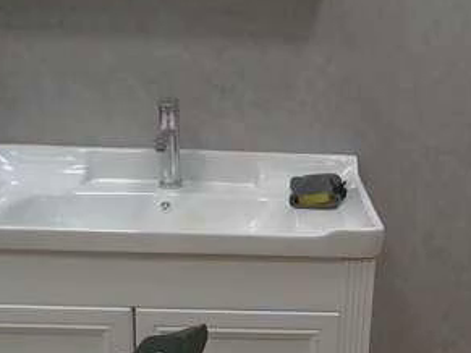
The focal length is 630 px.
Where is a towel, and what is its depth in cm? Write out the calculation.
Pixel: (316, 191)
Opposite edges: (290, 191), (347, 191)
Size in the image = 347 - 290 = 57 px
Actual size: about 11.4 cm
Depth = focal length * actual size / size in the image = 630 * 11.4 / 57 = 126.0 cm
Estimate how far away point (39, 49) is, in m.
1.34
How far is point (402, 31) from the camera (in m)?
1.38
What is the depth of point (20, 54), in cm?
134.3
